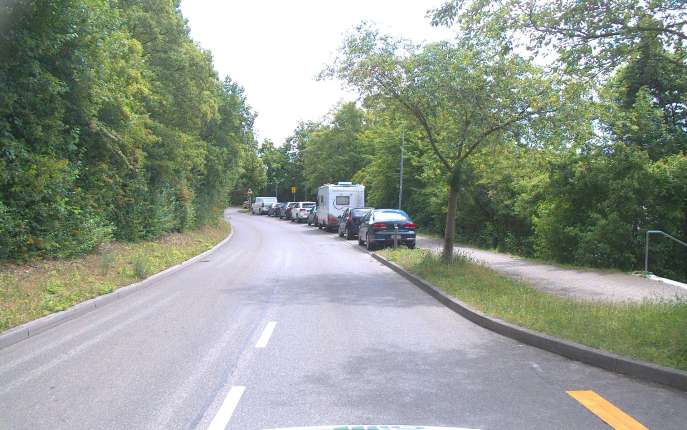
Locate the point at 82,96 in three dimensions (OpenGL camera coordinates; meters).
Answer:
(-5.49, 2.26, -11.89)

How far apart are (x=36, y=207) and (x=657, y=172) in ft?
44.8

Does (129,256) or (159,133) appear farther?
(159,133)

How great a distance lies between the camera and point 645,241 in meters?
14.4

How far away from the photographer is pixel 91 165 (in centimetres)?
1344

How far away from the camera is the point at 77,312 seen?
26.2 ft

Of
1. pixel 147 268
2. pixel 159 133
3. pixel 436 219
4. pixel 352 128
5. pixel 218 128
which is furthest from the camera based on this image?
pixel 352 128

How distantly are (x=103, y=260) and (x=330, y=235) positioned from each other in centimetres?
1952

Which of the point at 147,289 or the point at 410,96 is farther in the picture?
the point at 410,96

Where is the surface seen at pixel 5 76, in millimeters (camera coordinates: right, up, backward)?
(-5157, 1931, -8669)

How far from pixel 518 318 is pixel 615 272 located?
21.2 feet

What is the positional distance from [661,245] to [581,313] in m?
7.72

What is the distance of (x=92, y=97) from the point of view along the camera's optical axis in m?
11.9

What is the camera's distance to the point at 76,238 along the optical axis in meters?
13.0

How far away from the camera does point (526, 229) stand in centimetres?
2230

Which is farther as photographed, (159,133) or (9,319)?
(159,133)

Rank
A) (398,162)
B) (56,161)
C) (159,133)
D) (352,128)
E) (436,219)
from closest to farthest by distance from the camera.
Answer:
1. (56,161)
2. (159,133)
3. (436,219)
4. (398,162)
5. (352,128)

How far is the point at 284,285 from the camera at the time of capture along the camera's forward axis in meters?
12.0

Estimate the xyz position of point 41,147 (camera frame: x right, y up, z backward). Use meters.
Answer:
(-5.86, 1.16, -11.00)

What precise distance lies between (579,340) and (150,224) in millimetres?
15254

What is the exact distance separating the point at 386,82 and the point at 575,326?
7.12m

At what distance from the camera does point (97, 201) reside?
14178 mm

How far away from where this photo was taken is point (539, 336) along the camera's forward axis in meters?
6.68
